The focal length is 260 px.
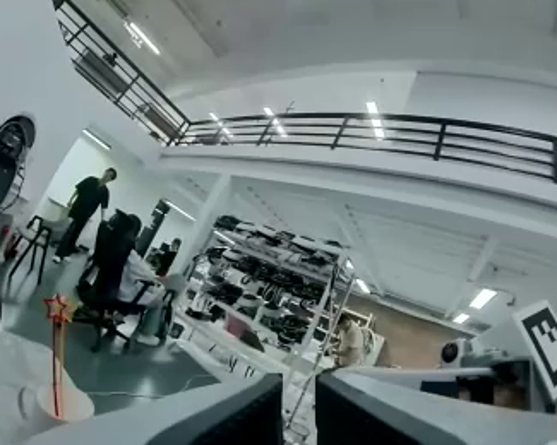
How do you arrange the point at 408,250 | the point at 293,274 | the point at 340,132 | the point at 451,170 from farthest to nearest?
1. the point at 408,250
2. the point at 340,132
3. the point at 293,274
4. the point at 451,170

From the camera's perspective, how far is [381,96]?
194.72 inches

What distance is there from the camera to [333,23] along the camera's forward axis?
411.7 cm

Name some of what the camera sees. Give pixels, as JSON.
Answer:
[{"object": "stick", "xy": [60, 353]}]

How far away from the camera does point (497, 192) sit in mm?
1895

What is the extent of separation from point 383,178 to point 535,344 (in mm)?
2677

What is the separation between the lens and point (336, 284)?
261.1 centimetres

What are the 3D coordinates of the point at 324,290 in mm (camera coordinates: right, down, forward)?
(470, 691, 2552)

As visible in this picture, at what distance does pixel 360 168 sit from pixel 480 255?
77.04 inches

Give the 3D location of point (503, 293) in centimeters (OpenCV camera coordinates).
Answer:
(339.1, 102.0, 300.7)

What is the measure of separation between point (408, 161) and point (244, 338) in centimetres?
293.2

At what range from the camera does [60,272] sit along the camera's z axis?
300.5 centimetres

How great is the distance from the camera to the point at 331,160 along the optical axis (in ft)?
9.550

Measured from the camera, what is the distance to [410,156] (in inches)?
107.75

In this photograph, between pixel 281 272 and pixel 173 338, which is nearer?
pixel 281 272

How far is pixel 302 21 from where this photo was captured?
437.4 centimetres

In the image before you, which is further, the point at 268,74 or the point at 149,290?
the point at 268,74

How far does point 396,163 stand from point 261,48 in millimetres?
4605
